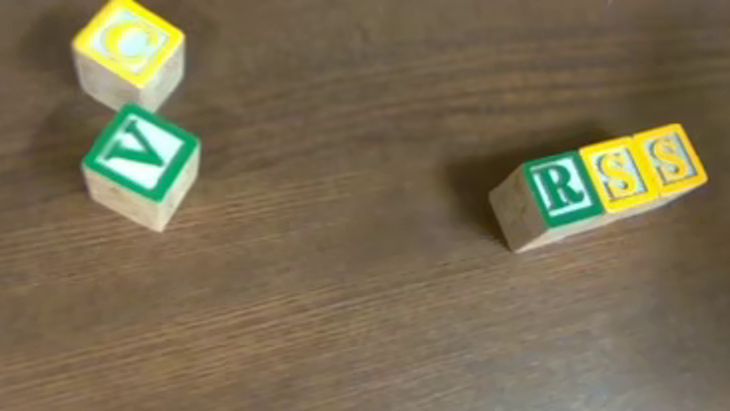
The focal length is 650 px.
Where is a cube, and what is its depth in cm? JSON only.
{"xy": [142, 158], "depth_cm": 22.8}
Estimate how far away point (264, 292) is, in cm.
25.7
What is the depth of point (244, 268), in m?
0.26
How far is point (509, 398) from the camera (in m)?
0.27
